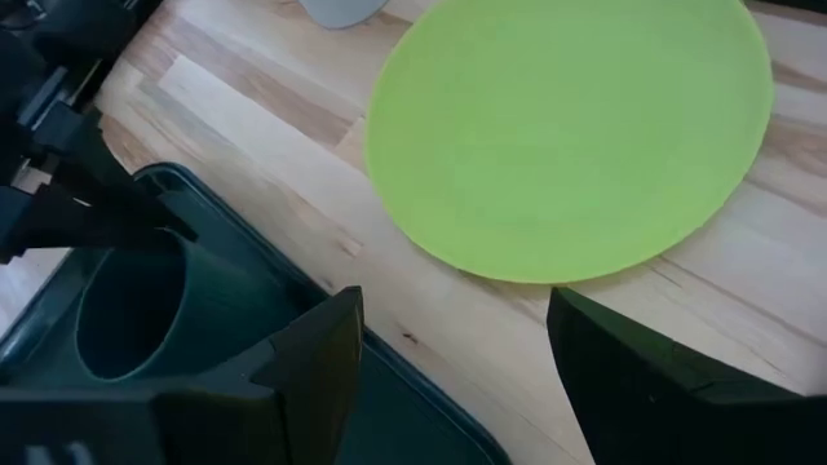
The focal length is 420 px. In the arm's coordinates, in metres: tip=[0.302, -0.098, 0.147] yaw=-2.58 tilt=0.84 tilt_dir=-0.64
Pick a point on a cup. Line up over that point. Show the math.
Cup: at (188, 324)
Where the gripper would land: (536, 365)
Offset right in the image: about -0.145 m
Offset up in the image: about 0.013 m
Image right, in the arm's axes = (cos(yaw), sin(yaw)) = (cos(-2.58), sin(-2.58)) = (-0.846, -0.533)
Image up, in the arm's axes = (-sin(yaw), cos(yaw)) = (0.533, -0.846)
Move = offset right * image right + offset up * image up = -0.145 * (-0.846, -0.533) + 0.013 * (0.533, -0.846) = (0.130, 0.066) m
New position = tip + move = (0.302, -0.098) + (0.130, 0.066) = (0.432, -0.032) m
Length of the move = sqrt(0.130^2 + 0.066^2) = 0.146 m
Lined up to begin with (within 0.02 m)? 0.146 >= 0.02, so no
